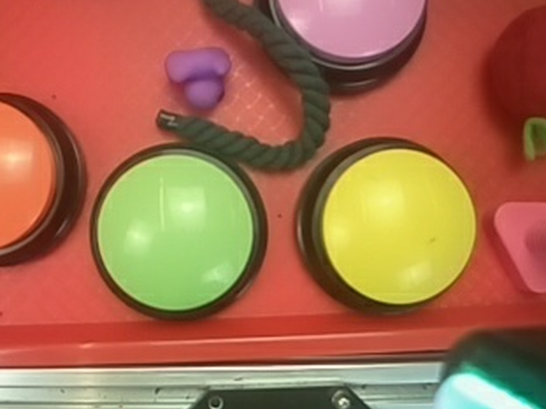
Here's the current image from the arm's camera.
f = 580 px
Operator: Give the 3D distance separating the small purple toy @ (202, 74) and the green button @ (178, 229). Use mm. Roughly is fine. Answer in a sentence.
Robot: The Euclidean distance from the small purple toy @ (202, 74) to the green button @ (178, 229) measures 75 millimeters.
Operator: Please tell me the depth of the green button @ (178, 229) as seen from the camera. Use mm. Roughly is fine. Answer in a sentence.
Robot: The green button @ (178, 229) has a depth from the camera of 257 millimeters.
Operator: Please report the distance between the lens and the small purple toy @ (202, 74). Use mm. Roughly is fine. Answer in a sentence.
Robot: Measured from the camera, the small purple toy @ (202, 74) is 274 millimeters away.
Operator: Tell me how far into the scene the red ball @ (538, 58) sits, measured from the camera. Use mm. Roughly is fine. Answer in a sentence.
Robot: The range from the camera to the red ball @ (538, 58) is 273 millimeters.
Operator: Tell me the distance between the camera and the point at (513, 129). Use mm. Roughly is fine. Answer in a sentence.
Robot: Looking through the camera, the point at (513, 129) is about 310 millimeters away.
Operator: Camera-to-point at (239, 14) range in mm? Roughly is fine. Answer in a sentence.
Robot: Along the camera's viewing axis, the point at (239, 14) is 279 millimeters out.
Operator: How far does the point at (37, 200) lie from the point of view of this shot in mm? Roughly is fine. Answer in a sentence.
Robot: As far as I can tell, the point at (37, 200) is 259 millimeters from the camera.
